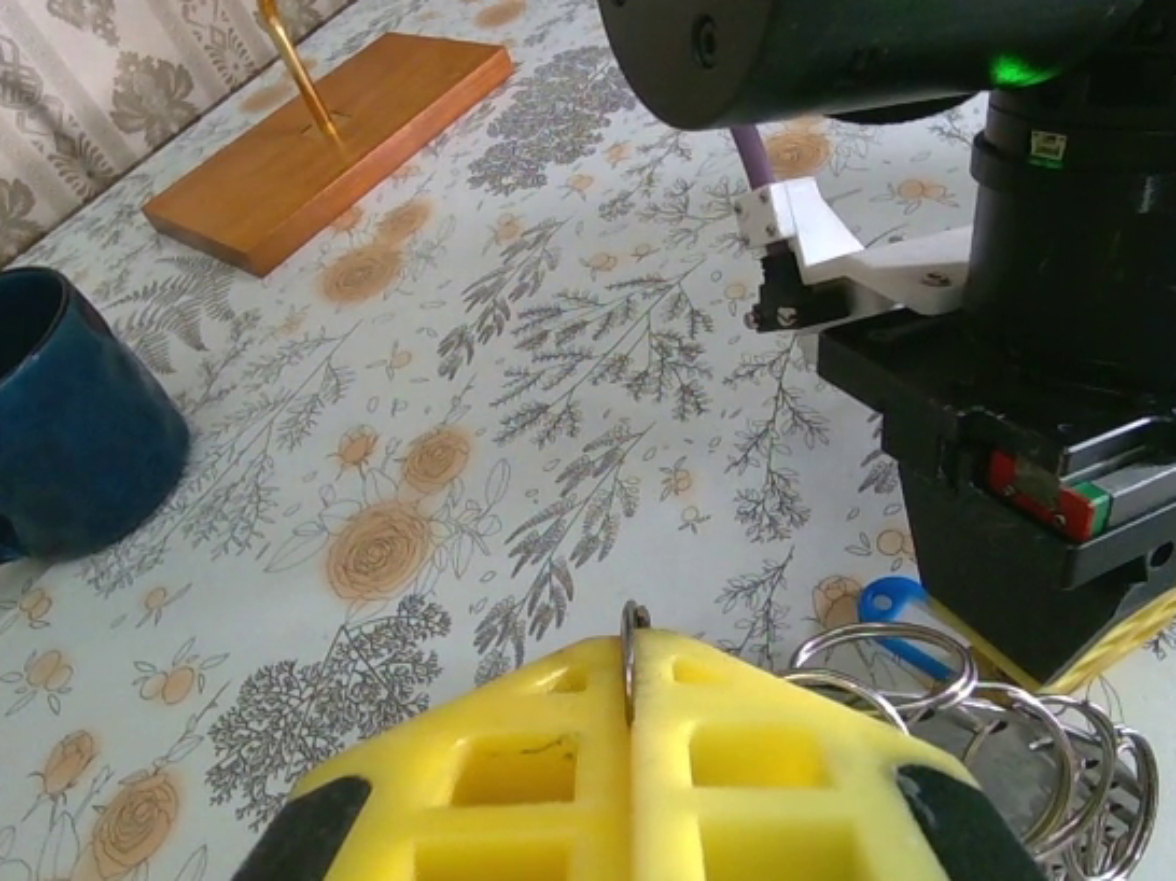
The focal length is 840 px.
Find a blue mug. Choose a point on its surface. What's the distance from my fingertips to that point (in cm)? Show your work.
Where the fingertips would meet: at (633, 676), depth: about 9.4 cm
Blue mug: at (52, 438), depth: about 29.6 cm
Ahead = object depth - fingertip depth = 29.6 - 9.4 = 20.2 cm
Right of the fingertips: about -20.3 cm
Down from the fingertips: about -1.0 cm
Straight-line distance = sqrt(ahead^2 + right^2 + down^2) = sqrt(20.2^2 + (-20.3)^2 + (-1.0)^2) = 28.7 cm
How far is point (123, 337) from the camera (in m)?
0.438
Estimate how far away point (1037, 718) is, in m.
0.195
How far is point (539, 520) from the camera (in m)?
0.294
